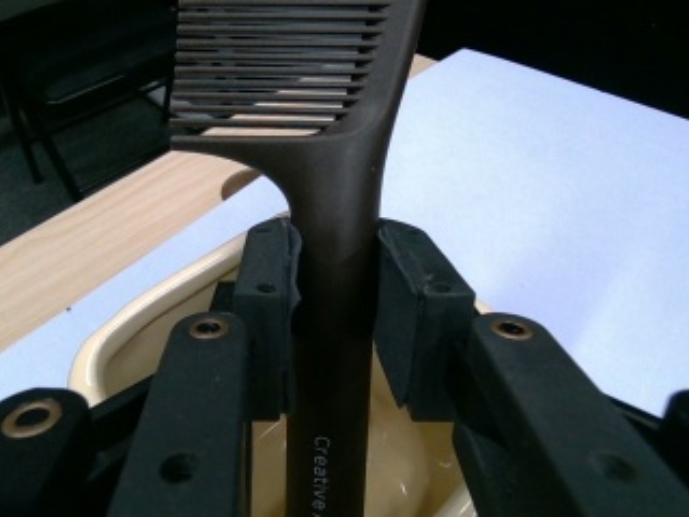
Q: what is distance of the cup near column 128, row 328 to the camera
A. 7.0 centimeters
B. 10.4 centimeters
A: B.
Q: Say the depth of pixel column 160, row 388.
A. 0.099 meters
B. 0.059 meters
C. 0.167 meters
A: B.
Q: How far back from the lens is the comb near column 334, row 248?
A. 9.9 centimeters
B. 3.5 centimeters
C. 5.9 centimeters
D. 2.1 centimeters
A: A.
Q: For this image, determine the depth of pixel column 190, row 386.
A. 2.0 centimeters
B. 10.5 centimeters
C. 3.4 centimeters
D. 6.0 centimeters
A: D.
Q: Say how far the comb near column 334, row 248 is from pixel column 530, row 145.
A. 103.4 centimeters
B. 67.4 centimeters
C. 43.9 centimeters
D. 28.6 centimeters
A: D.
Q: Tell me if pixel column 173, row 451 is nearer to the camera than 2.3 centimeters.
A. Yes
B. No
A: B.
